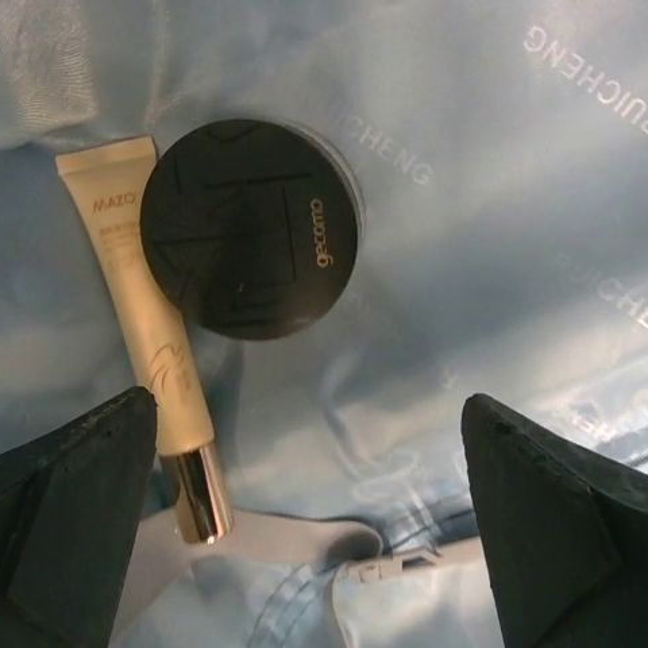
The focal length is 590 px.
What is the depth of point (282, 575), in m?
0.215
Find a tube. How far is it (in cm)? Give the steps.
Pixel: (104, 172)
Endpoints: (103, 146), (191, 543)
Span in pixels = √((191 - 103)² + (543 - 146)²) = 407 px
Physical span ≈ 12.5 cm
Depth = focal length · physical span / span in pixels = 590 · 12.5 / 407 = 18.1 cm
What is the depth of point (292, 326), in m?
0.168
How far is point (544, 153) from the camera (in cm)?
16.2
